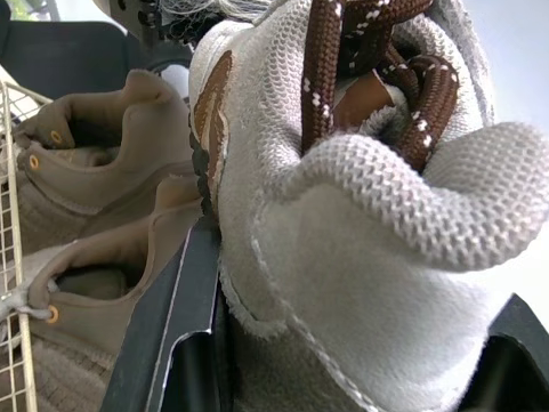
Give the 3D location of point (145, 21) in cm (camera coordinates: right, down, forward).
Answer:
(-5.8, -8.3, 19.9)

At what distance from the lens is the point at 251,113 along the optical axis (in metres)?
0.069

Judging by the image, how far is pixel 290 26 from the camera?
69 millimetres

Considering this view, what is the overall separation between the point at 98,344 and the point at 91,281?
1.39 inches

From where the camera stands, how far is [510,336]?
0.065 metres

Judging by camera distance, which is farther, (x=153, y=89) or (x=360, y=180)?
(x=153, y=89)

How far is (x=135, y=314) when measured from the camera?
66 millimetres

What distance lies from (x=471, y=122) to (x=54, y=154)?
23.8cm

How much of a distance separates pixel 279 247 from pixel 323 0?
1.40 inches

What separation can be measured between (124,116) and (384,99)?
0.635ft

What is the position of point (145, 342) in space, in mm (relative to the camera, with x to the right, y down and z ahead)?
(-18, 19, 62)

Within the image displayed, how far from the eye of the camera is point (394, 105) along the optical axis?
0.069 meters

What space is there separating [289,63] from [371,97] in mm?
14

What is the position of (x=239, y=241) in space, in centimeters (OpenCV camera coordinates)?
(-0.5, 0.5, 6.8)

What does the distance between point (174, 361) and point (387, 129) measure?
46 millimetres

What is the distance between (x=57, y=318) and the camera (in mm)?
183

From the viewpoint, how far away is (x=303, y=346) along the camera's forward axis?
0.061m

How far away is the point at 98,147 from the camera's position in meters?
0.262

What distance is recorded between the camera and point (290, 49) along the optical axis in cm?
6.8

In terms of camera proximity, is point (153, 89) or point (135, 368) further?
point (153, 89)

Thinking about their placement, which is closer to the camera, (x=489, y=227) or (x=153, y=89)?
(x=489, y=227)
